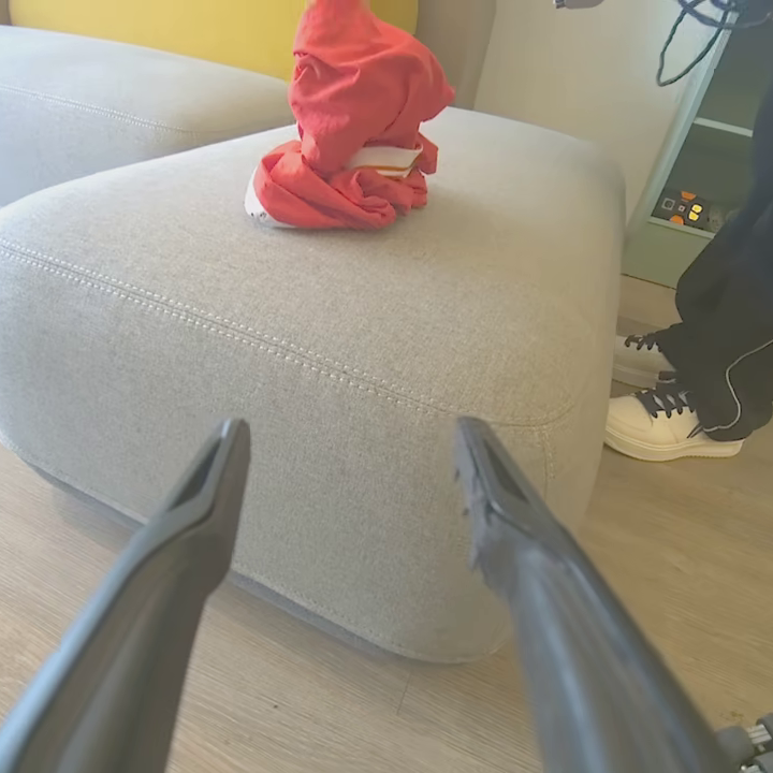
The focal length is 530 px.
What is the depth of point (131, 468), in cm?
44.3
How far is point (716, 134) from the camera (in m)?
1.351
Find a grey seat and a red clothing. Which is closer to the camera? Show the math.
Grey seat: at (286, 321), depth ≈ 36.0 cm
Red clothing: at (344, 161), depth ≈ 41.6 cm
Depths: 36.0 < 41.6
Answer: grey seat
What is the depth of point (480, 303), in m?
0.393
